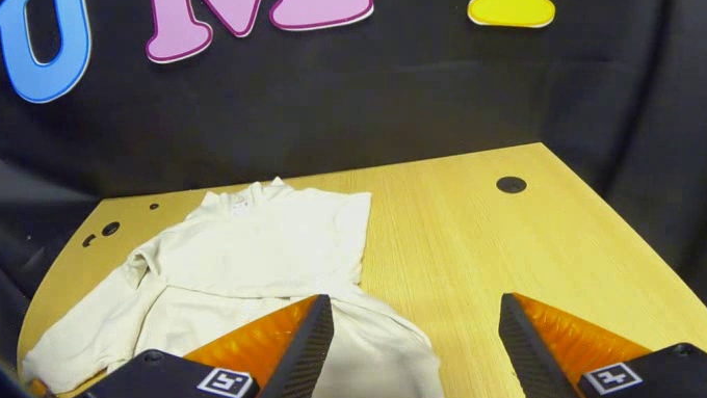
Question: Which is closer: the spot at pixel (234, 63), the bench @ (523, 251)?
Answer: the bench @ (523, 251)

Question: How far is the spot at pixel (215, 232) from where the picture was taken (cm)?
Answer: 57.5 cm

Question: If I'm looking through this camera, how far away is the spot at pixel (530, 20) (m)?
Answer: 0.459 m

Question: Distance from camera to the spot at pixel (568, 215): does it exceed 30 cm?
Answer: yes

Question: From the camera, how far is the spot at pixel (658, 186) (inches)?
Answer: 21.1 in

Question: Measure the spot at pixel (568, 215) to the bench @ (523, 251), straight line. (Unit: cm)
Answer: 12.2 cm

